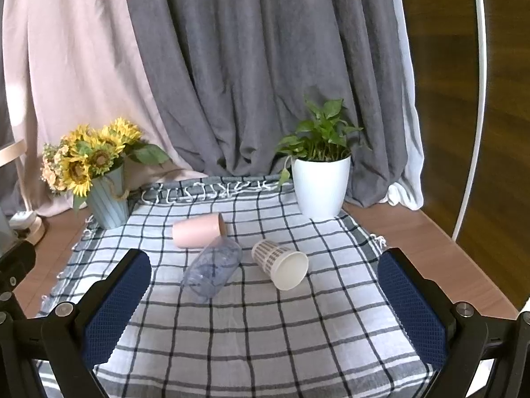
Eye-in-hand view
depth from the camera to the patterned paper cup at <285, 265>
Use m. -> About 0.438 m.
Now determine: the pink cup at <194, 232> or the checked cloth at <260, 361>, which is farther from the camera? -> The pink cup.
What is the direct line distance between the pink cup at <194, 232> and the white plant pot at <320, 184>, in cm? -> About 28.9 cm.
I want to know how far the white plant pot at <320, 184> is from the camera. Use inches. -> About 23.3 in.
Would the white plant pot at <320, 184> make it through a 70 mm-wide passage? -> No.
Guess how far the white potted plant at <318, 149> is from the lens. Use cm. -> About 61.1 cm.
